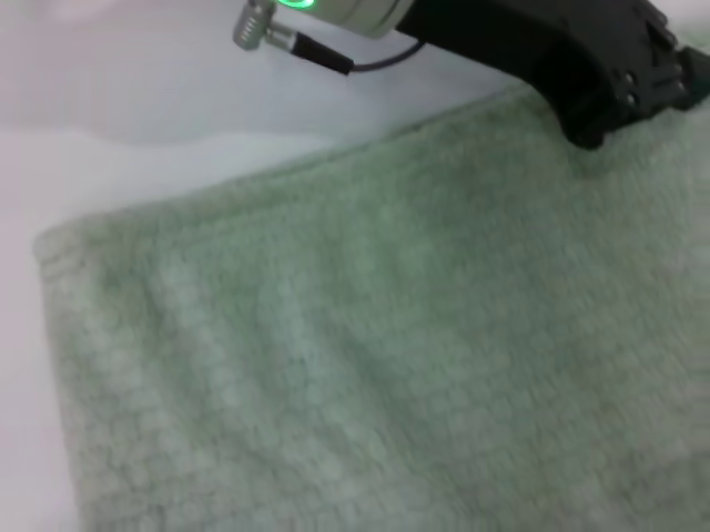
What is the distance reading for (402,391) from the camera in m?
0.251

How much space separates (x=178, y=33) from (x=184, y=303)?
13.6 cm

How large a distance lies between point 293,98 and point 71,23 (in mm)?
114

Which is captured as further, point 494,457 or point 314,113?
point 314,113

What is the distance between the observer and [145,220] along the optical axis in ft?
0.891

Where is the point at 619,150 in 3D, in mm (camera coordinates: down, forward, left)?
(-50, 285, -108)

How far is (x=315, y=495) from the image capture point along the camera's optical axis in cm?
23.9

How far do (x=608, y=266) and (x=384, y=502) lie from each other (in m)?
0.126

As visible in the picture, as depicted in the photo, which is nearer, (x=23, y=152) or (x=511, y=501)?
(x=511, y=501)

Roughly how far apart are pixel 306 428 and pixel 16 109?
0.645 ft

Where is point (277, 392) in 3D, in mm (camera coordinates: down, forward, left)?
(47, 252, 32)

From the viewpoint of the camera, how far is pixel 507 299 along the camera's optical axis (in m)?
0.264

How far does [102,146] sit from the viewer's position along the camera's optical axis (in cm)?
29.7

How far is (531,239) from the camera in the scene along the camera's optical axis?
0.272 meters

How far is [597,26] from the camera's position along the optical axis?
0.242 meters

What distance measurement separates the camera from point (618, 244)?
27.1 centimetres

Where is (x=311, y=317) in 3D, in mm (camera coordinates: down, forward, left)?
(20, 262, 20)

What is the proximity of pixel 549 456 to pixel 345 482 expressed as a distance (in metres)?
0.074

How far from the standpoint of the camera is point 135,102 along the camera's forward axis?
30.5 centimetres

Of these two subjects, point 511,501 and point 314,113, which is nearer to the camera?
point 511,501

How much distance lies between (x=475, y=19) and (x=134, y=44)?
169mm
